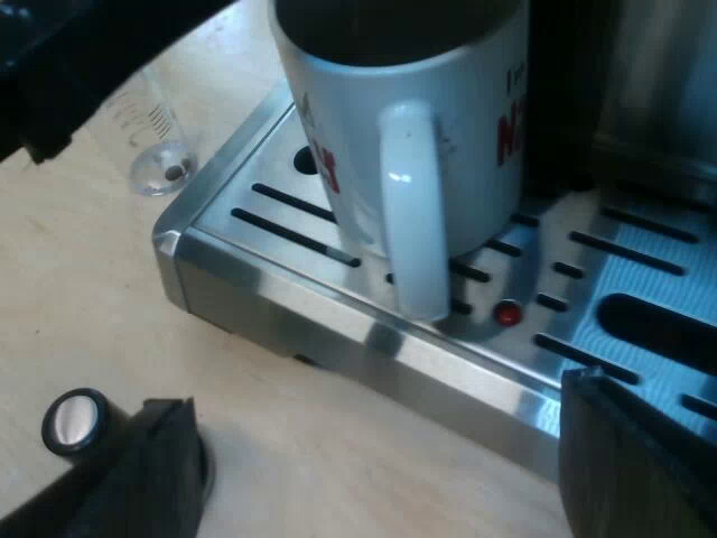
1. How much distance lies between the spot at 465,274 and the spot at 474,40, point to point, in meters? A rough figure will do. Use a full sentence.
The vector from the spot at 465,274 to the spot at 474,40 has a length of 0.09 m.
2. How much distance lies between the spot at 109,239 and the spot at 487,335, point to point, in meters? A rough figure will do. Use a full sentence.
The vector from the spot at 109,239 to the spot at 487,335 has a length of 0.23 m.
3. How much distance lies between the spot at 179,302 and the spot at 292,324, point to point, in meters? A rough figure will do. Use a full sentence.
The vector from the spot at 179,302 to the spot at 292,324 has a length of 0.07 m.
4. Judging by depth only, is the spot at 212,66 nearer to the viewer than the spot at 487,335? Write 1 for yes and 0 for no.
0
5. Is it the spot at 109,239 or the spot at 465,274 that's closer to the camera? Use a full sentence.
Checking the spot at 109,239 against the spot at 465,274, the one with less depth is the spot at 465,274.
